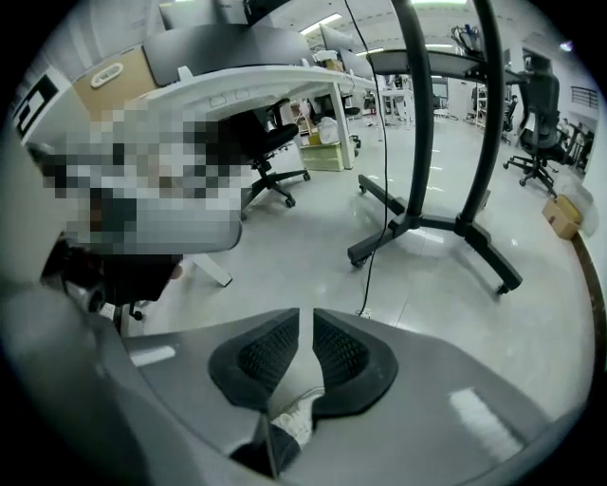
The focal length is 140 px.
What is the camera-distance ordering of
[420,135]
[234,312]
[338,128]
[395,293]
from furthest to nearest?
[338,128], [234,312], [395,293], [420,135]

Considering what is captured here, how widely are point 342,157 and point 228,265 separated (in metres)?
1.11

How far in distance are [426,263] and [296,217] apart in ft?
2.10

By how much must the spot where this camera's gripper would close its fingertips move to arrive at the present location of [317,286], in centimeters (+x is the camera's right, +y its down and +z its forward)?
(4.5, 10.5, 37.0)

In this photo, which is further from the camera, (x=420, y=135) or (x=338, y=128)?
(x=338, y=128)

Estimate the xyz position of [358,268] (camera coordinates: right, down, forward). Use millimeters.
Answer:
(185, 98, 479)

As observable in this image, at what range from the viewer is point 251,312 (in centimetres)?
46.1

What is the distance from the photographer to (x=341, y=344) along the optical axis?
72 millimetres

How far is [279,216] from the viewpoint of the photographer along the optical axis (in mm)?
845

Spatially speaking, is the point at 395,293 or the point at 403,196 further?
the point at 403,196

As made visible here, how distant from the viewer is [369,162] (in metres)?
1.10

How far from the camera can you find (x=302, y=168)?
1.40 meters

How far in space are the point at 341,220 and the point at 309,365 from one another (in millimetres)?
587

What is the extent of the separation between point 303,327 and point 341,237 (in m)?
0.38

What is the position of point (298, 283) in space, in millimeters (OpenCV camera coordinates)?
(-29, 156, 503)

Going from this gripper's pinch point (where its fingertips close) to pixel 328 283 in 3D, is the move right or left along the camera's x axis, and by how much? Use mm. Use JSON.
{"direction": "right", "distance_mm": 83}

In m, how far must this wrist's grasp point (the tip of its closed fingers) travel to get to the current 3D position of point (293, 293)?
0.40

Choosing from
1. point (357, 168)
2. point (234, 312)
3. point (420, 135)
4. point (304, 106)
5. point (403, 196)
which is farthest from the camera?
point (304, 106)

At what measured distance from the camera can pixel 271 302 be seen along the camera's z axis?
0.47 metres

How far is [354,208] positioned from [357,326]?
0.71 metres

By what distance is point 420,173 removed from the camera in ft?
1.04

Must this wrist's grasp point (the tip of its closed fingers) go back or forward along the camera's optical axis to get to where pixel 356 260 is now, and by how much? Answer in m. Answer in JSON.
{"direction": "forward", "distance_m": 0.319}

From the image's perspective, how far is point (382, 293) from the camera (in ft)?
1.29

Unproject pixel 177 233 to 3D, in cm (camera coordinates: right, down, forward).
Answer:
(-6.2, -0.3, 5.5)

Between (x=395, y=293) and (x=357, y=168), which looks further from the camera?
(x=357, y=168)

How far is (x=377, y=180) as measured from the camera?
859 millimetres

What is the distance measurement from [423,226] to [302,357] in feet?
1.86
